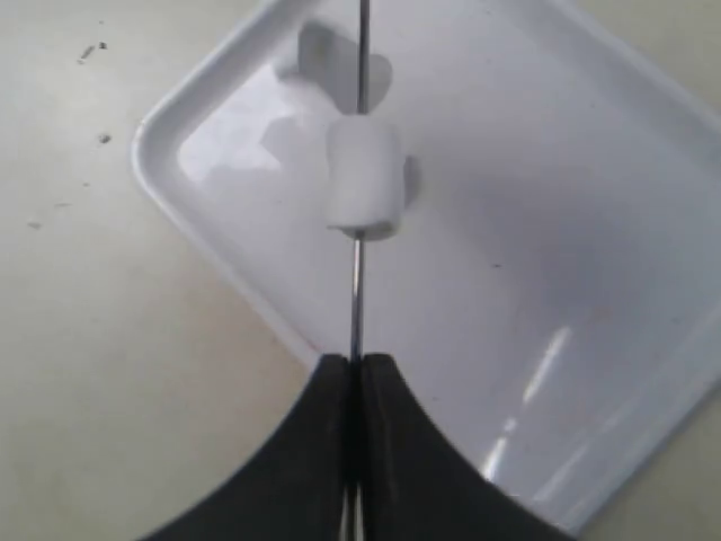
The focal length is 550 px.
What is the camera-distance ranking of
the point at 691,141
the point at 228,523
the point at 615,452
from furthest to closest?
1. the point at 691,141
2. the point at 615,452
3. the point at 228,523

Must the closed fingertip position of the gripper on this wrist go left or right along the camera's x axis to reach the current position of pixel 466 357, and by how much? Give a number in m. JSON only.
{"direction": "right", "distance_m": 0.046}

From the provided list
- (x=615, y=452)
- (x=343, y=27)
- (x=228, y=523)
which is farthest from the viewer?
(x=343, y=27)

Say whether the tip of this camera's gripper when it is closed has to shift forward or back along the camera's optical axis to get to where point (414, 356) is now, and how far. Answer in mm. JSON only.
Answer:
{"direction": "forward", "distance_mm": 118}

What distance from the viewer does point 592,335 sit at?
23.2 cm

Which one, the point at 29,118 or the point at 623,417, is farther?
the point at 29,118

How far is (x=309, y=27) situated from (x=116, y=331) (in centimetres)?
17.1

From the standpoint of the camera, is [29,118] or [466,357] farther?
[29,118]

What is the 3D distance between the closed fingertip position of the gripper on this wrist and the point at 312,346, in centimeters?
12.3

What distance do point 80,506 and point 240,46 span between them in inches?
8.68

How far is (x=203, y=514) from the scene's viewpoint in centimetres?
6.3

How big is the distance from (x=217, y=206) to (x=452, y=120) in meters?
0.117

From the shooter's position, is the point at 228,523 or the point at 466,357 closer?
the point at 228,523

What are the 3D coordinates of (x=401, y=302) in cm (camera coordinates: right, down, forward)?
(1.9, 2.5, 24.3)

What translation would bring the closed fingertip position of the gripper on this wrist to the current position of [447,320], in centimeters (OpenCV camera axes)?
(3.9, 0.0, 11.9)

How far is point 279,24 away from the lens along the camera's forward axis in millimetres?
273

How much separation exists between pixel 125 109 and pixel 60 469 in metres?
0.170

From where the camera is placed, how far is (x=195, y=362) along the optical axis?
250 millimetres

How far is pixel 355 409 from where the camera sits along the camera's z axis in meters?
0.102

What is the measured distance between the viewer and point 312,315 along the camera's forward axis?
9.69 inches

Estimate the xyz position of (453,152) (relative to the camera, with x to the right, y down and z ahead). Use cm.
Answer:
(4.3, -4.3, 25.3)

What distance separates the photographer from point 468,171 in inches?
9.88

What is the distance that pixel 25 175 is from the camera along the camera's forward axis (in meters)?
0.278

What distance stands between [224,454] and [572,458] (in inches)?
5.70

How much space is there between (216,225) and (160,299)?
0.042 metres

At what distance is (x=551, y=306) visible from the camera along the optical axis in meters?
0.236

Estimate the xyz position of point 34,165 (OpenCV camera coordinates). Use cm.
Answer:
(-16.1, -4.1, 27.9)
